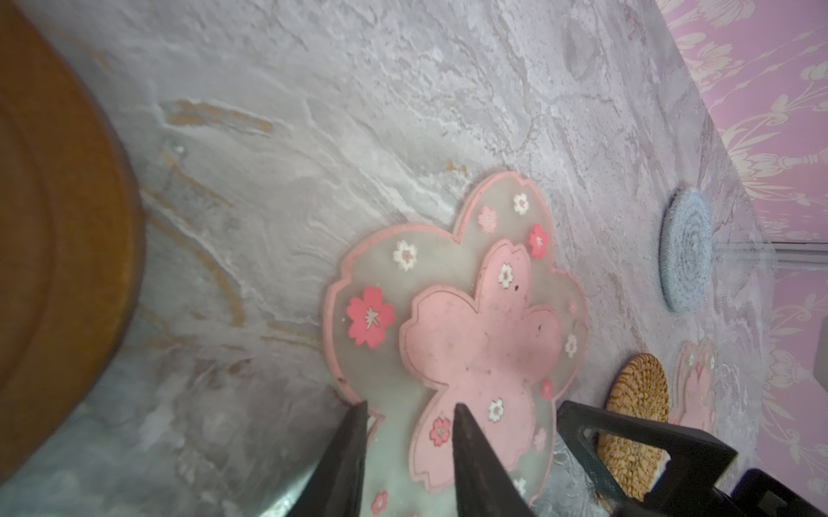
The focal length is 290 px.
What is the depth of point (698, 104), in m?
0.269
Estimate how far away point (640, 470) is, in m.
0.216
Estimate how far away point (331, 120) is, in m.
0.089
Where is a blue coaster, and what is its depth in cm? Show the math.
Position in the image: (685, 250)
Edge pixels: (685, 188), (685, 311)
Size in pixels = 311 - 188 = 123 px
Physical size ≈ 10.0 cm
Depth = focal length · physical size / size in pixels = 290 · 10.0 / 123 = 23.6 cm
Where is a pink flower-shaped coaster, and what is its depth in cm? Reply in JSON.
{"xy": [455, 315], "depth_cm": 11.5}
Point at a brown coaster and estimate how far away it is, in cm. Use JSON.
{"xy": [639, 397], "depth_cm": 20.8}
